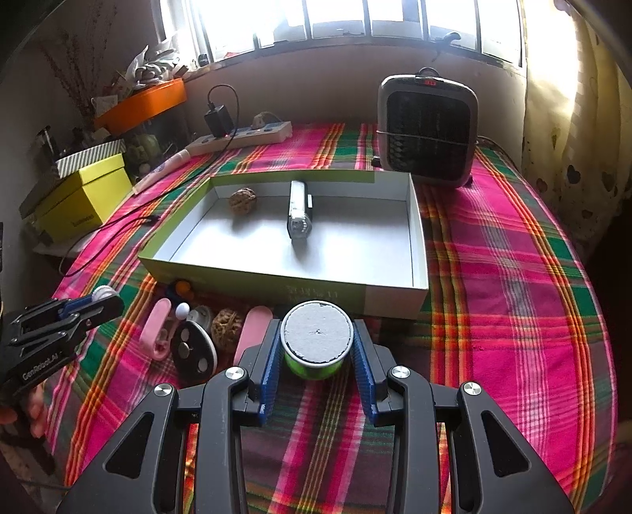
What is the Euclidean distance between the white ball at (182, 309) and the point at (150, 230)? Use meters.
Approx. 0.214 m
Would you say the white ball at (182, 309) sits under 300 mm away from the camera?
Yes
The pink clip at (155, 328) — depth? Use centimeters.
Approx. 15.0 cm
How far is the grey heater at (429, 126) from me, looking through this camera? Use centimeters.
Approx. 20.8 cm
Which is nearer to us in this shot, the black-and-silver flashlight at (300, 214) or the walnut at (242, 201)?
The black-and-silver flashlight
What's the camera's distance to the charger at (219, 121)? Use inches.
Approx. 16.8 in
